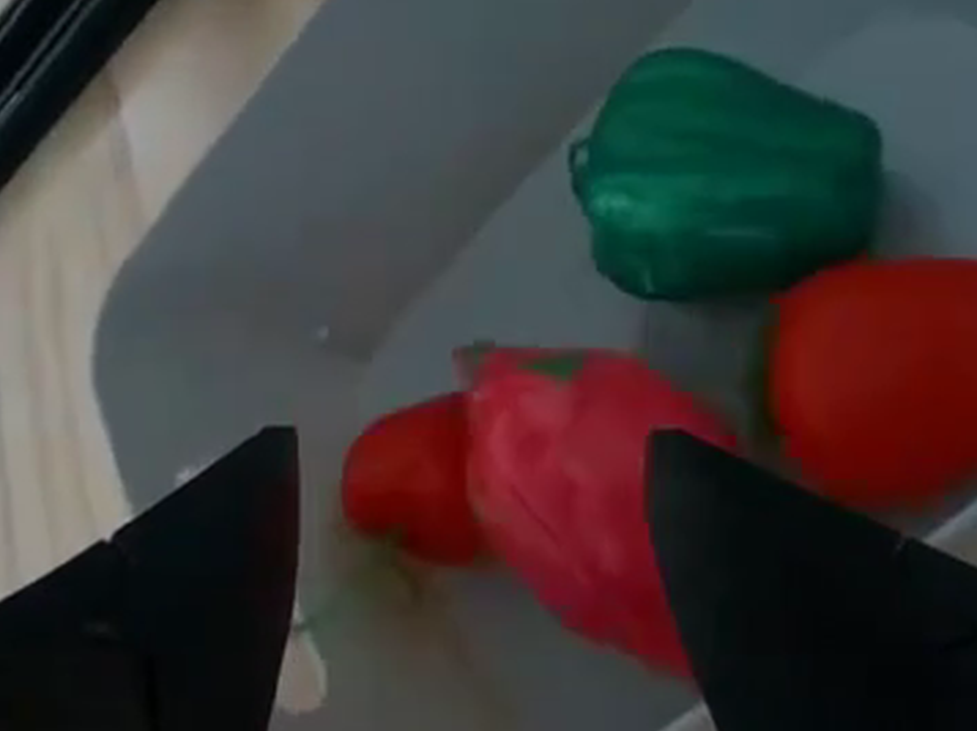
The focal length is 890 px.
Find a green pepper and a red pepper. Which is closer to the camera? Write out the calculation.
Green pepper: at (726, 168), depth ≈ 16.3 cm
Red pepper: at (920, 373), depth ≈ 13.7 cm
Depths: 13.7 < 16.3
Closer to the camera: red pepper
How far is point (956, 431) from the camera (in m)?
0.135
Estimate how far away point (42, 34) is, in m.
0.447
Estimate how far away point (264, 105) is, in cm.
19.6
